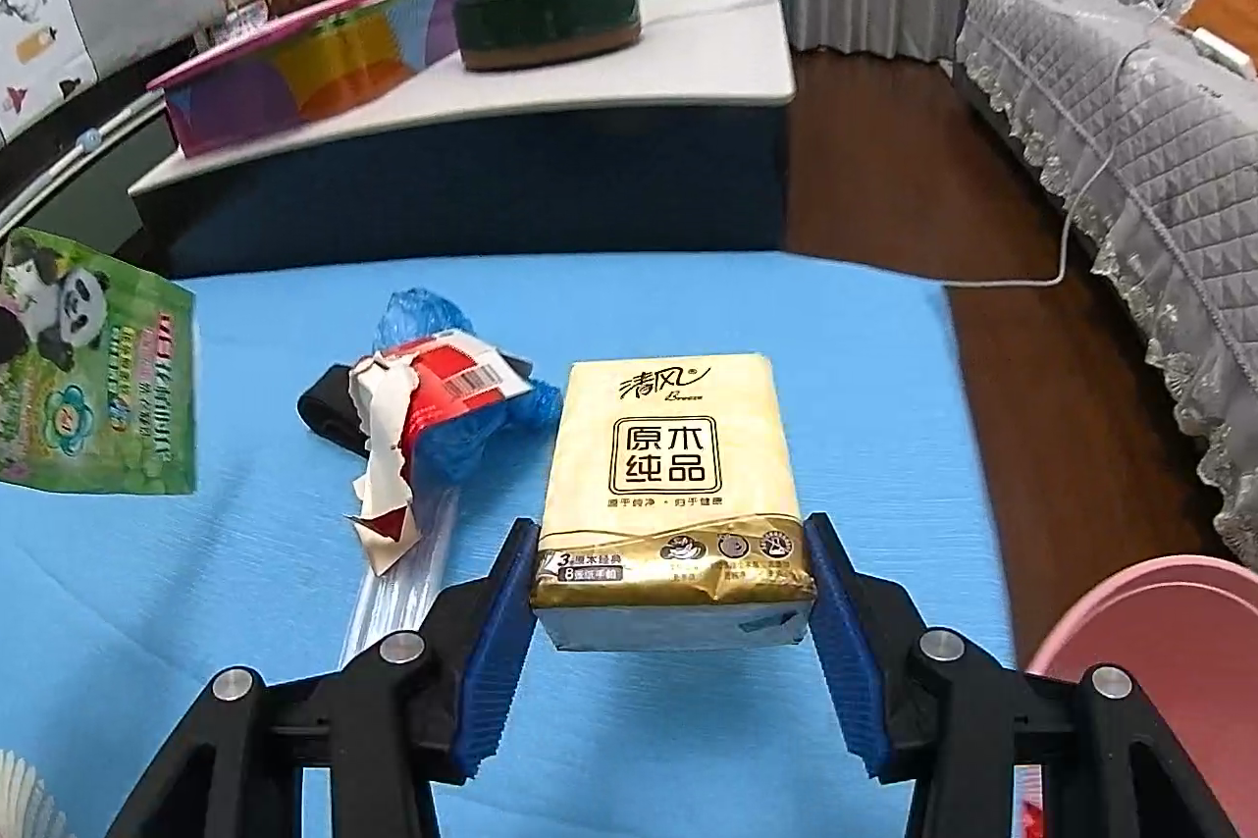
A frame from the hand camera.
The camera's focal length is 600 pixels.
Please state how far the gold tissue pack @ x=672, y=515 has to travel left/right, up/down and forward/back, in directions relative to the camera, to get to the dark green bowl @ x=569, y=15. Measure in centimeters. -> left: 6.8 cm, up: 27.5 cm and forward: 23.1 cm
is the gold tissue pack too wide for a gripper opening of 2.5 cm? Yes or no? -> yes
